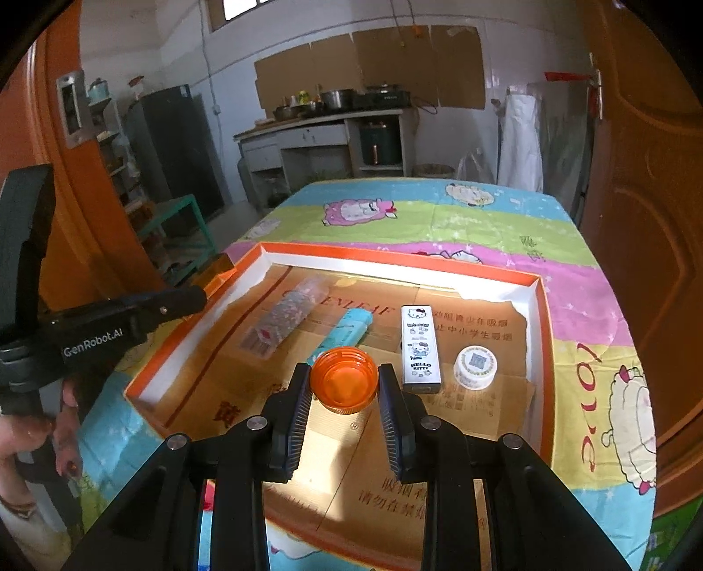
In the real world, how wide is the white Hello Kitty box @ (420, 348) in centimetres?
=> 2.5 centimetres
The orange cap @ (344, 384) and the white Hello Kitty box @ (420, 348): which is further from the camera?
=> the white Hello Kitty box
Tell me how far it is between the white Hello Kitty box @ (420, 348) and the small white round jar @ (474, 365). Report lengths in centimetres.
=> 4.0 centimetres
